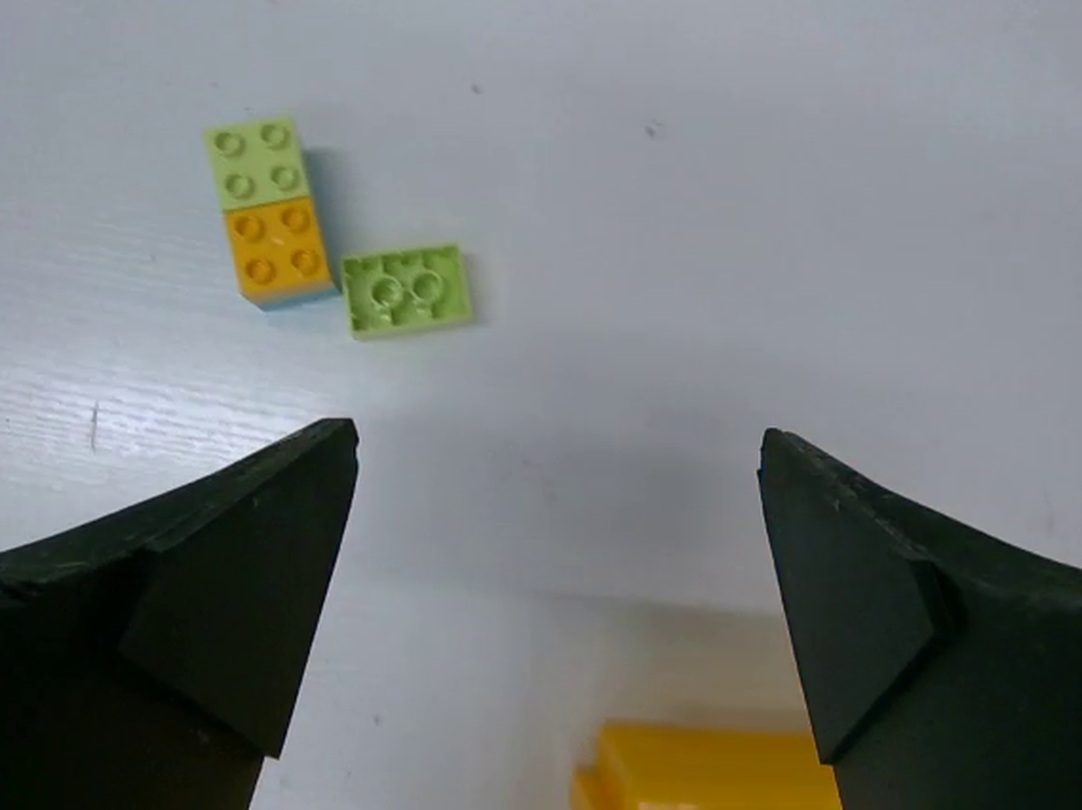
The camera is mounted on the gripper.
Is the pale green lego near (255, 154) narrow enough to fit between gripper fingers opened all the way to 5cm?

Yes.

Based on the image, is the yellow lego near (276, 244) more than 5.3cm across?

No.

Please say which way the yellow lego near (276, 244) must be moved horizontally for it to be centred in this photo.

Right.

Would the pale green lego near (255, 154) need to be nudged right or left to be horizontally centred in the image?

Right.

